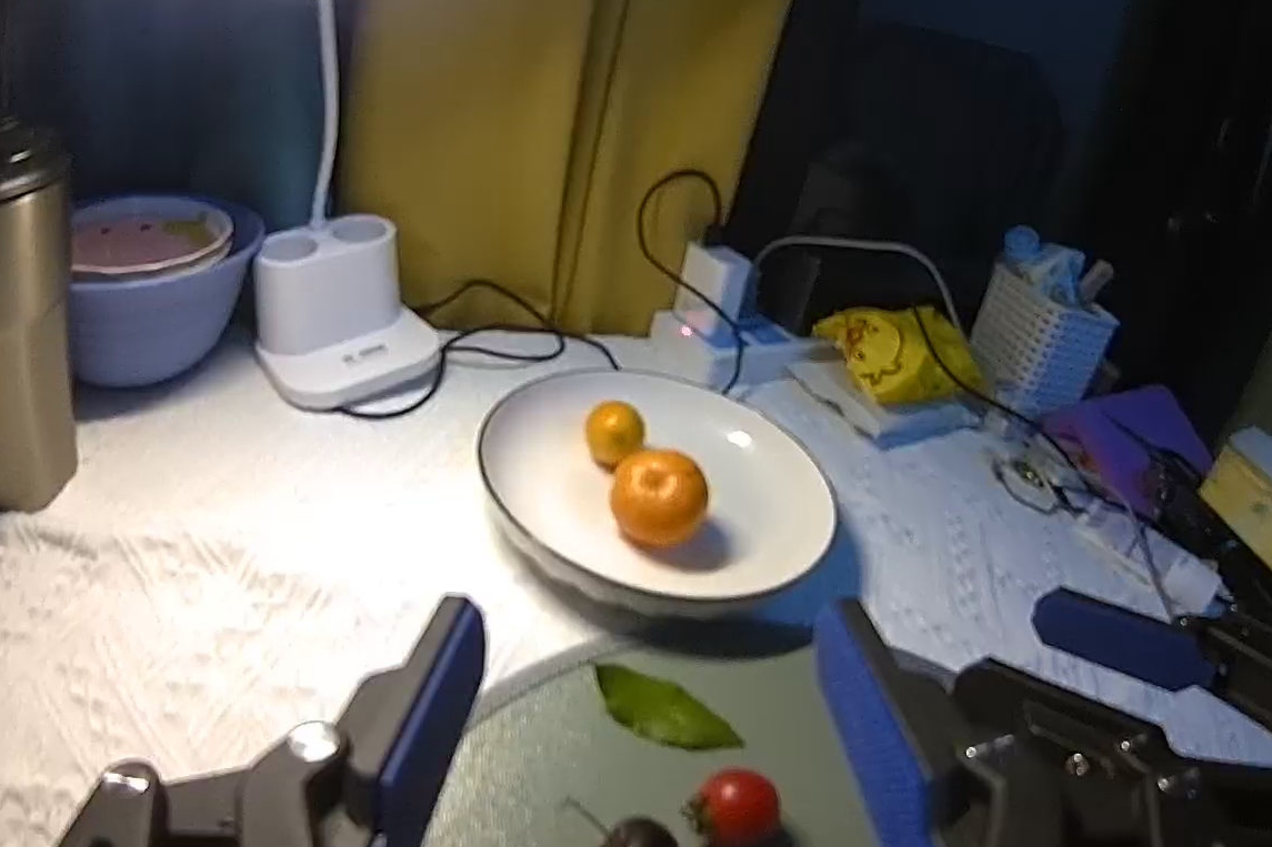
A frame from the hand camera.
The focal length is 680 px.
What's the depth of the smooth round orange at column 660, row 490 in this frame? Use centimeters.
The camera is separated from the smooth round orange at column 660, row 490 by 29.5 cm.
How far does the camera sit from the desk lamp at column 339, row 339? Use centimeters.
The desk lamp at column 339, row 339 has a depth from the camera of 37.4 cm.
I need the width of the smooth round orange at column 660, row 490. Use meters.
From the image, the width of the smooth round orange at column 660, row 490 is estimated at 0.043 m.
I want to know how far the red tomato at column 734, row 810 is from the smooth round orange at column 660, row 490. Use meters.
Measured point to point, the red tomato at column 734, row 810 and the smooth round orange at column 660, row 490 are 0.144 m apart.
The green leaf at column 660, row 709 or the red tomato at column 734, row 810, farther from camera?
Seen from the camera, of the green leaf at column 660, row 709 and the red tomato at column 734, row 810 the further one is the green leaf.
